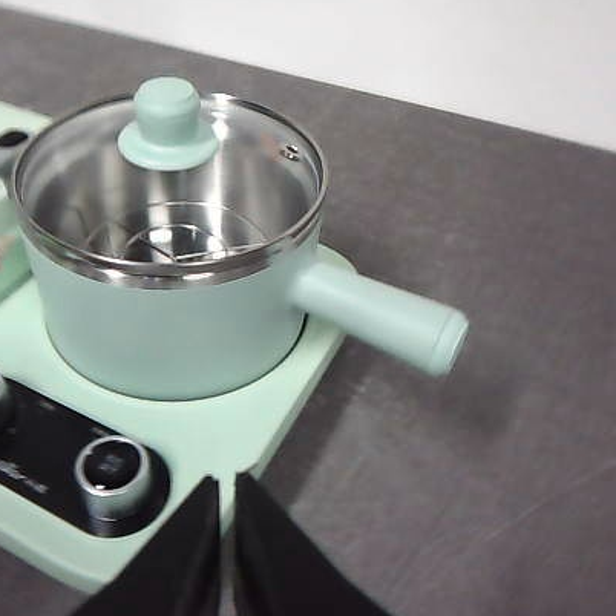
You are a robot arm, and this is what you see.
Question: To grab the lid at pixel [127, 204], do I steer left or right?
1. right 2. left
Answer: 2.

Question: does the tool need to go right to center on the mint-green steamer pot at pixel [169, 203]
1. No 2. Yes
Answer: 1.

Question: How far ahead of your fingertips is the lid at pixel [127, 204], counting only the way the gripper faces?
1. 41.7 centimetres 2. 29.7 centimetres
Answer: 2.

